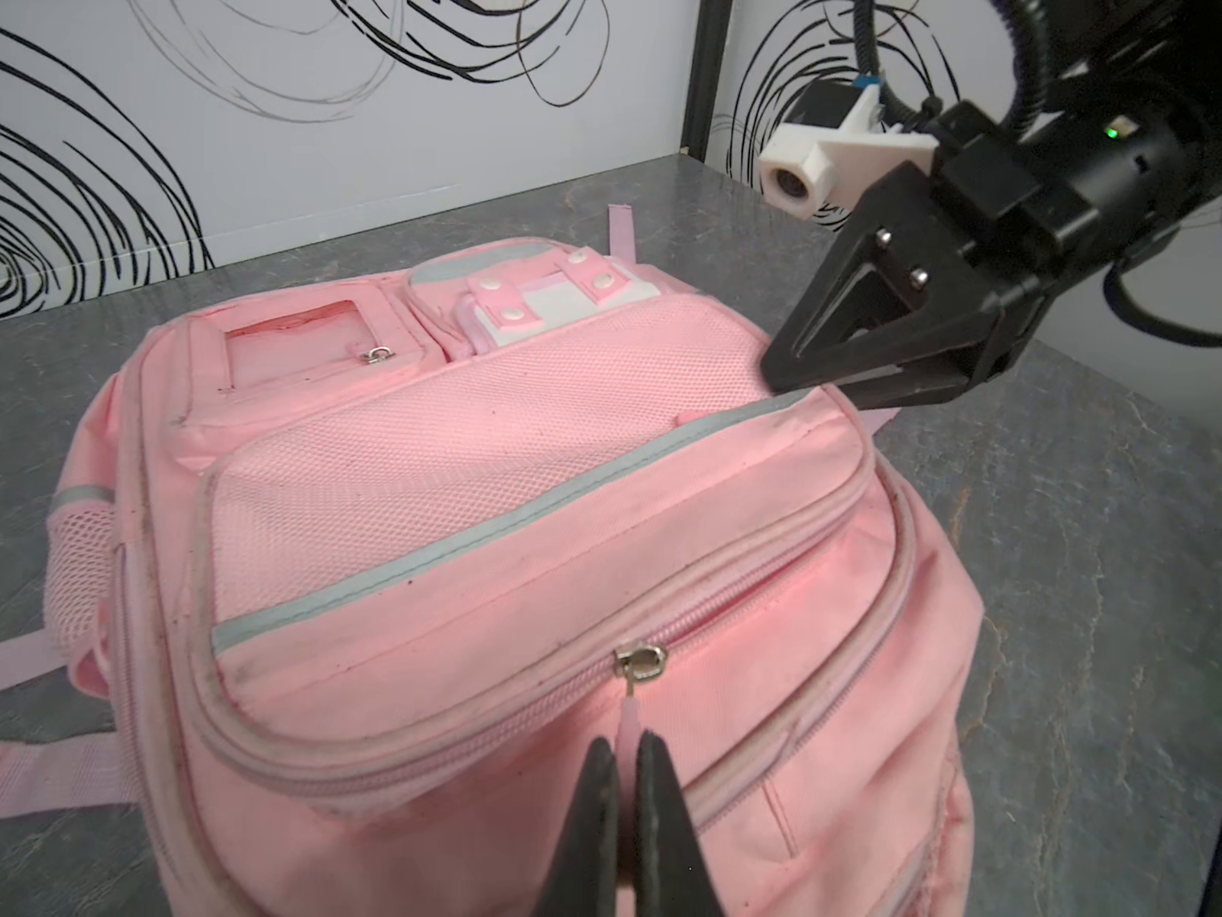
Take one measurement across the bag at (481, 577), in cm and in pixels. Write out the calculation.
True size ≈ 35.8 cm
Edge pixels: (47, 577), (967, 577)
Size in pixels = 967 − 47 = 920 px
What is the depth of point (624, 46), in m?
0.622
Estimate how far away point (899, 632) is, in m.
0.173
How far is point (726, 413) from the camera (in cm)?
18.8
